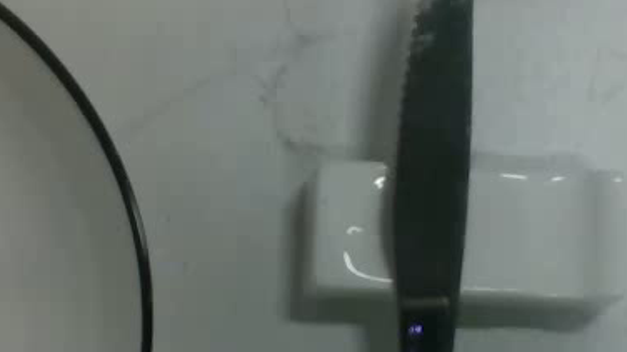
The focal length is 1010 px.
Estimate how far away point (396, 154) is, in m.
0.233
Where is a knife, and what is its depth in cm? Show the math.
Pixel: (432, 172)
Opposite edges: (395, 284), (458, 288)
Size in the image = sqrt((458 - 395)^2 + (288 - 284)^2) = 63 px
True size: about 1.4 cm
Distance = focal length * true size / size in the image = 1010 * 1.4 / 63 = 22.4 cm
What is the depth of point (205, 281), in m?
0.243
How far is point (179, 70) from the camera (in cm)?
24.9
